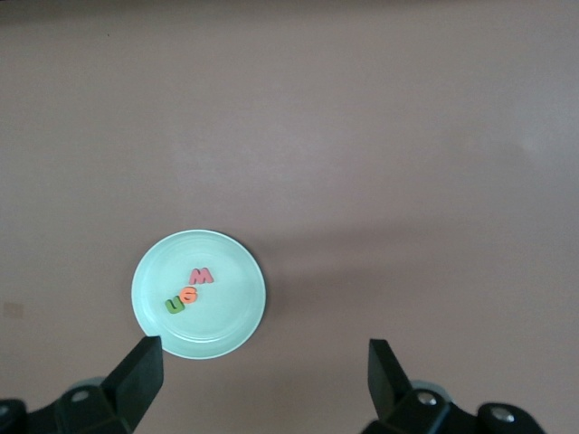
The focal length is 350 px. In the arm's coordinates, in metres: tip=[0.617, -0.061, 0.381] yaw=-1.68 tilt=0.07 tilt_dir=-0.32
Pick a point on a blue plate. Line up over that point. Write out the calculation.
Blue plate: at (212, 325)
Where the gripper would land: (279, 245)
Offset right in the image ~ -0.107 m
Offset up in the image ~ -0.123 m
Image right, in the arm's axes = (cos(yaw), sin(yaw)) = (cos(-1.68), sin(-1.68)) = (-0.109, -0.994)
Image up, in the arm's axes = (-sin(yaw), cos(yaw)) = (0.994, -0.109)
Move = offset right * image right + offset up * image up = -0.107 * (-0.109, -0.994) + (-0.123) * (0.994, -0.109) = (-0.111, 0.120) m
New position = tip + move = (0.617, -0.061) + (-0.111, 0.120) = (0.506, 0.059) m
Distance to move = sqrt((-0.111)**2 + 0.120**2) = 0.163 m
Lined up to begin with (within 0.02 m)? 0.163 >= 0.02, so no
